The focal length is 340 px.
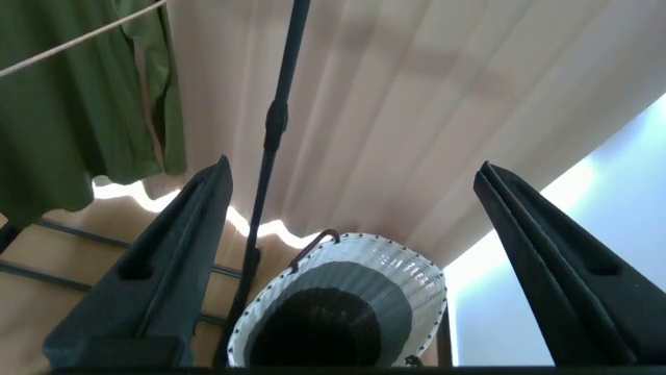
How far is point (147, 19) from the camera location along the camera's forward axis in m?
0.644

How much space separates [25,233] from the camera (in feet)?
3.084

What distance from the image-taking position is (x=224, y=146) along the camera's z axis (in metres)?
0.972
